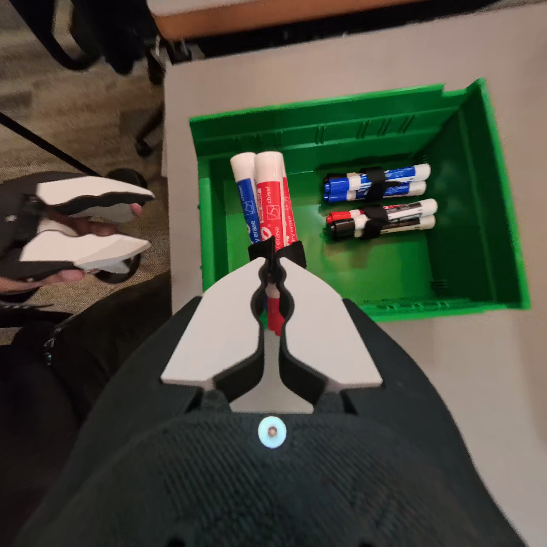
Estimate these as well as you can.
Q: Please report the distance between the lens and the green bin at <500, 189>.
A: I'd estimate 20.0 cm.
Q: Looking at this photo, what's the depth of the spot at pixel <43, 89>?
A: Estimated at 123.6 cm.
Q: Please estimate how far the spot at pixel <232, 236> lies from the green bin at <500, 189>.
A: Estimated: 28.2 cm.
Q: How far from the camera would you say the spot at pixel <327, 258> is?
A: Maybe 30.3 cm.
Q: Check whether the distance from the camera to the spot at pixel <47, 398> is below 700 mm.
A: Yes
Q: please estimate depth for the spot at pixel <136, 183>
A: Close to 108.5 cm.
